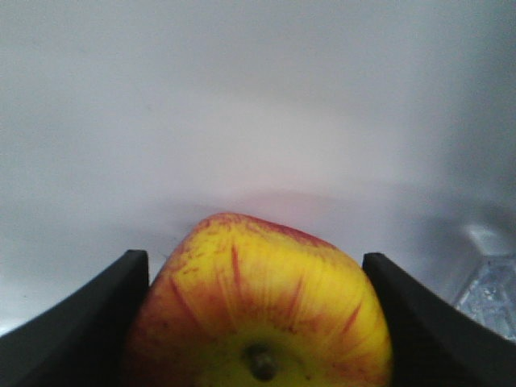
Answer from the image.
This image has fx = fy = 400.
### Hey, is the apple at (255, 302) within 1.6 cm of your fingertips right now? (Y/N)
N.

